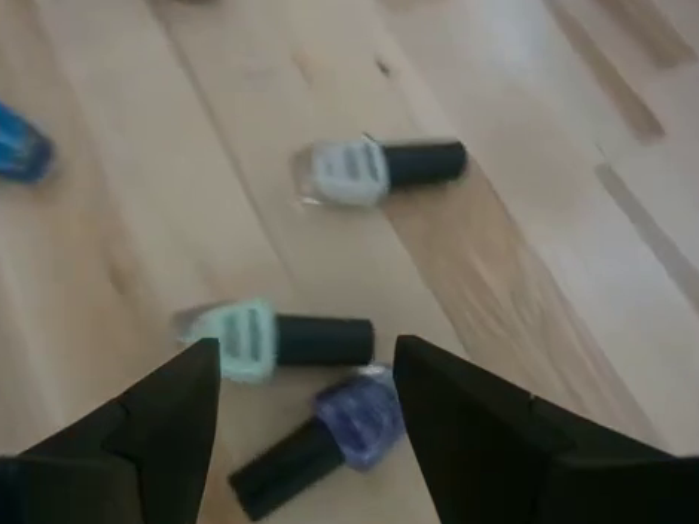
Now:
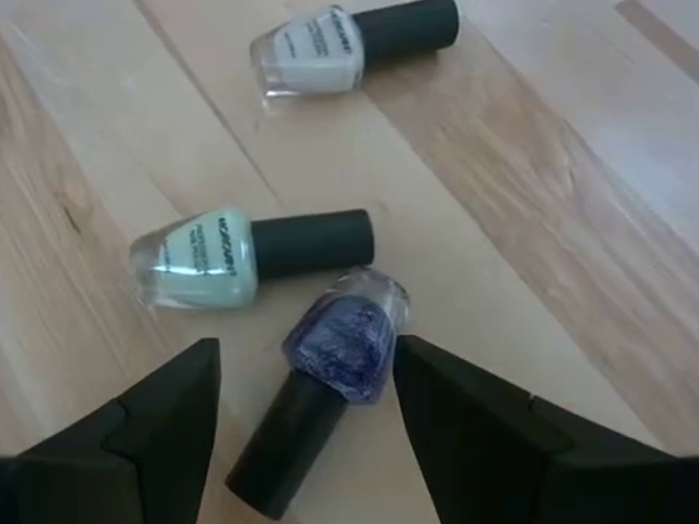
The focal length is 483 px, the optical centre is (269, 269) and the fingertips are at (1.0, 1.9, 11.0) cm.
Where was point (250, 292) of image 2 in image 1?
[268, 373]
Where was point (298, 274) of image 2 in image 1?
[309, 366]
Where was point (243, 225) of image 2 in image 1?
[269, 317]
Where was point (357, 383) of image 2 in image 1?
[358, 448]
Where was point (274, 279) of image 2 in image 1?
[289, 366]
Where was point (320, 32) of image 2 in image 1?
[355, 158]
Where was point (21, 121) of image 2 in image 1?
[84, 183]
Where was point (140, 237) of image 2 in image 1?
[178, 311]
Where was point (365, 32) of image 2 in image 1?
[391, 164]
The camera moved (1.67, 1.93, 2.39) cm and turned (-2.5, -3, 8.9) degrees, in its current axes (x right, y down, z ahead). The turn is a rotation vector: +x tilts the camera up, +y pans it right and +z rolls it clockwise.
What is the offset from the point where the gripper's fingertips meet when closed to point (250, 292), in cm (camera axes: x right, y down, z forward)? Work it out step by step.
Same point in image 1: (268, 373)
Lens distortion: small
Without the rotation = (268, 373) rotated by (2.5, 3, -8.9) degrees = (308, 348)
Shift in x = 308 − 250 = 58 px
Pixels from centre = 308 − 269 = 39 px
Depth = (focal length × move right − pixels from centre × move ahead) / shift = (483 × 1.67 − 39 × 2.39) / 58 = (806.61 − 93.21) / 58 = 713.4 / 58 = 12.3 cm
Right of the camera = (x − centre x) × depth / focal length = (250 − 269) × 12.3 / 483 = -0.5 cm
Down from the camera = (y − centre y) × depth / focal length = (292 − 269) × 12.3 / 483 = 0.6 cm
Offset = (right, down, depth) − fingertips = (-0.5, 0.6, 12.3) − (1.0, 1.9, 11.0) = (-1.5, -1.3, 1.3) cm
Between the fingers? no
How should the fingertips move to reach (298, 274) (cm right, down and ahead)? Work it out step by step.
Same point in image 1: (309, 366)
Lens distortion: small
Without the rotation = (309, 366) rotated by (2.5, 3, -8.9) degrees = (347, 336)
Shift in y = 336 − 274 = 62 px
Pixels from centre = 336 − 269 = 67 px
Depth = (focal length × move down − pixels from centre × move ahead) / shift = (483 × 1.93 − 67 × 2.39) / 62 = (932.19 − 160.13) / 62 = 772.06 / 62 = 12.5 cm
Right of the camera = (x − centre x) × depth / focal length = (298 − 269) × 12.5 / 483 = 0.8 cm
Down from the camera = (y − centre y) × depth / focal length = (274 − 269) × 12.5 / 483 = 0.1 cm
Offset = (right, down, depth) − fingertips = (0.8, 0.1, 12.5) − (1.0, 1.9, 11.0) = (-0.2, -1.8, 1.5) cm
Between the fingers? no
